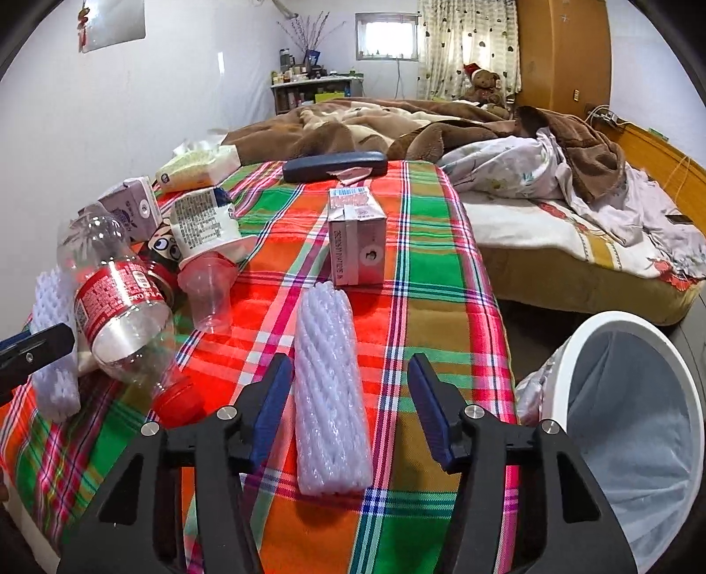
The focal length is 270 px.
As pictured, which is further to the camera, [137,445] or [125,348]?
[125,348]

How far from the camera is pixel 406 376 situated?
0.474 ft

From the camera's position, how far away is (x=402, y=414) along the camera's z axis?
128mm

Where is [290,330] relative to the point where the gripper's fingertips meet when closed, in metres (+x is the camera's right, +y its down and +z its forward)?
(-0.037, -0.012, 0.042)

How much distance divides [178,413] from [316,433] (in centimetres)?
7.6

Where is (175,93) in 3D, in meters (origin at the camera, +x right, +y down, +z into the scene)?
(-0.922, -1.078, 0.946)

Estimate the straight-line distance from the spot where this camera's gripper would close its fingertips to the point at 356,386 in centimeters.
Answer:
1.7

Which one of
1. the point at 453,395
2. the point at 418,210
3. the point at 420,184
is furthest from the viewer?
the point at 420,184

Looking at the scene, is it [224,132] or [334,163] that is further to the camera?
[224,132]

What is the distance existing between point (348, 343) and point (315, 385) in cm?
2.6

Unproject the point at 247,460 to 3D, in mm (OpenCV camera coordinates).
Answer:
(-27, 46, 60)

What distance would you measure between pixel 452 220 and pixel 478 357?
6.50 inches

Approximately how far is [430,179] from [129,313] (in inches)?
14.47

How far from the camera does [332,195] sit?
0.647ft

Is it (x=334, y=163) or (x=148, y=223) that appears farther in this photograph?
(x=334, y=163)

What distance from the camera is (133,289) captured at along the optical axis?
0.113 metres

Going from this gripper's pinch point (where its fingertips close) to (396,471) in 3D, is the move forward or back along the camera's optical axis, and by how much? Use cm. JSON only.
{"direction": "back", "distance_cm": 2.2}

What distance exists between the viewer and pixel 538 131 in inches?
22.70

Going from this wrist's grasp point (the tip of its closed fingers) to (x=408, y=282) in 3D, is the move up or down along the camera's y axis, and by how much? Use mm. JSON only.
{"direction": "up", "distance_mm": 44}

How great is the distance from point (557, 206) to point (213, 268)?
790 millimetres

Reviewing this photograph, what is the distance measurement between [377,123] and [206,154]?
520 millimetres

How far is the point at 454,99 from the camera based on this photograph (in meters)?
1.827

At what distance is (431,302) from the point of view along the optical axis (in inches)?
7.12

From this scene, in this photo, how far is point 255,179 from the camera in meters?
0.373

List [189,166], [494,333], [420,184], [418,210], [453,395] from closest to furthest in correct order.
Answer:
[453,395]
[494,333]
[418,210]
[420,184]
[189,166]

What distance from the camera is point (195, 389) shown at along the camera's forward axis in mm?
124

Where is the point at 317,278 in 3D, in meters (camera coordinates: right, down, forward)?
(-0.021, -0.011, 0.205)
